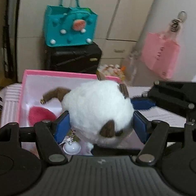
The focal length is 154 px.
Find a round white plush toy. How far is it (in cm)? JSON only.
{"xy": [99, 109], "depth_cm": 13.0}
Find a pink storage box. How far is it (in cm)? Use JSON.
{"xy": [41, 74], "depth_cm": 29.1}
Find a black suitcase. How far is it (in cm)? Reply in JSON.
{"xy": [74, 58], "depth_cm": 89.7}
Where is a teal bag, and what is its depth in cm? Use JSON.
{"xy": [70, 27], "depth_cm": 80.6}
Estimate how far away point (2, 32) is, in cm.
97.9
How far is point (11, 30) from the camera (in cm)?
97.1
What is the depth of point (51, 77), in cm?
30.2
